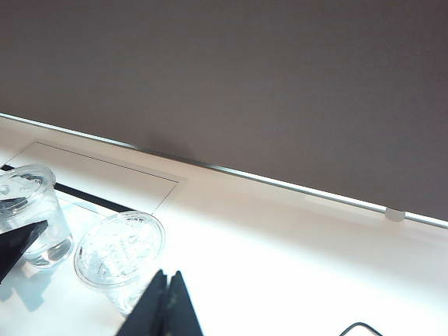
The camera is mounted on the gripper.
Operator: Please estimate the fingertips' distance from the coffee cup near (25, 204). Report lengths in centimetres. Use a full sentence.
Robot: The separation between the fingertips and the coffee cup near (25, 204) measures 40.7 centimeters.
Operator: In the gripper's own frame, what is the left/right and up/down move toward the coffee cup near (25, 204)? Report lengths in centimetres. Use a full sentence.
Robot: The sideways and vertical offset from the gripper's axis to the coffee cup near (25, 204) is 21.9 centimeters to the left and 20.8 centimeters down.
